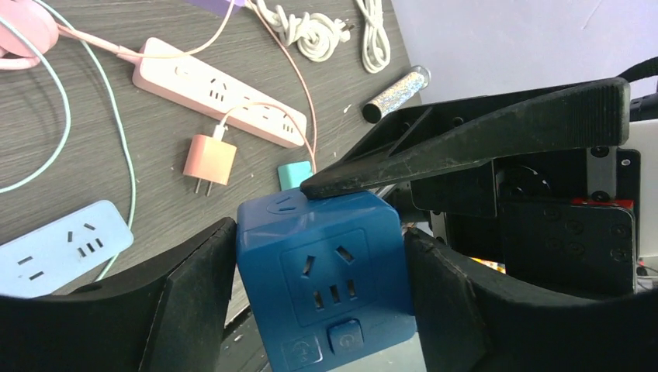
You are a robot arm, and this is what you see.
**Which way do you tap the pink power strip, right or left in this view, to open the gap between it and the dark blue socket cube at (323, 263)?**
Left.

**If the gripper were directly over the dark blue socket cube at (323, 263) but should be over the pink power strip, which way should it shift to correct the error, right or left?**
Left.

**If the pink power strip and the dark blue socket cube at (323, 263) were towed in a line straight toward the camera, would the dark blue socket cube at (323, 263) be in front?**
Yes.

**If the gripper traveled in a straight line from the camera to each object, which trip would be shorter, the dark blue socket cube at (323, 263) or the pink power strip?**
The dark blue socket cube.

